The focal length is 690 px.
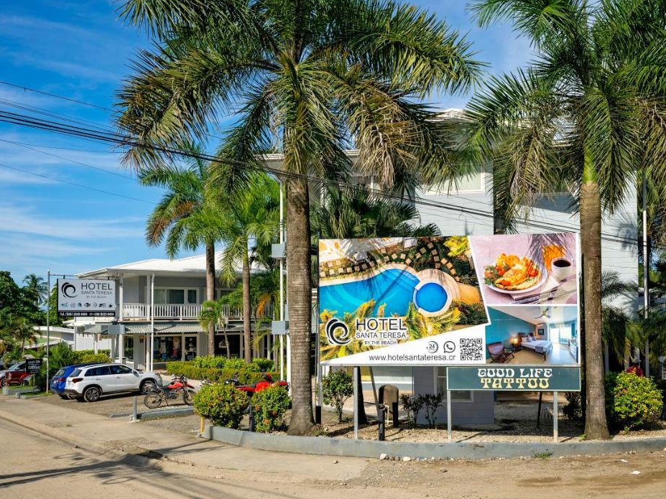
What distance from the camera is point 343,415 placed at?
18.9m

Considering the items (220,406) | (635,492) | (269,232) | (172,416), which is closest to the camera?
(635,492)

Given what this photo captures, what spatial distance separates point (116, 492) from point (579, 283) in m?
9.52

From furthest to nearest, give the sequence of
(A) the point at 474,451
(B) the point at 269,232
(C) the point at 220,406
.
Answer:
(B) the point at 269,232, (C) the point at 220,406, (A) the point at 474,451

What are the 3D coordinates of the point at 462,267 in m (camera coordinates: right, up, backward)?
(2.74, -0.38, -14.70)

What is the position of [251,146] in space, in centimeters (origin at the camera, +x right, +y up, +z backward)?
(-191, 242, -1617)

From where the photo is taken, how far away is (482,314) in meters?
14.4

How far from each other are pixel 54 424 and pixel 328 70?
13.2 meters

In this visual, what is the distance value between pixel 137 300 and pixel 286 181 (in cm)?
3128

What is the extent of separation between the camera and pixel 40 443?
17036mm

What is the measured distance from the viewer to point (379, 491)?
425 inches

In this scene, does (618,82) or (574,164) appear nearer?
(618,82)

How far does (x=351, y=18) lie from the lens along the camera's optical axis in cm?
1500

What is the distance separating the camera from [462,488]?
10.9m

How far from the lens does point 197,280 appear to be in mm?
45719

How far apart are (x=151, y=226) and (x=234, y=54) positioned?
24010 mm

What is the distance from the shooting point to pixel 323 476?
11937mm

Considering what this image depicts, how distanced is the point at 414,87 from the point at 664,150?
496 centimetres

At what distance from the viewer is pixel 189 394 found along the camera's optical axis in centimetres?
2635

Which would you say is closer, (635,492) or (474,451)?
(635,492)

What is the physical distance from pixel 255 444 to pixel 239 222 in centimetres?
1759

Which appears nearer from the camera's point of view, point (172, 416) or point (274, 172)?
point (274, 172)

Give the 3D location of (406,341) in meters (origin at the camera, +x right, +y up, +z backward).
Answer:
(1.55, -1.95, -14.67)
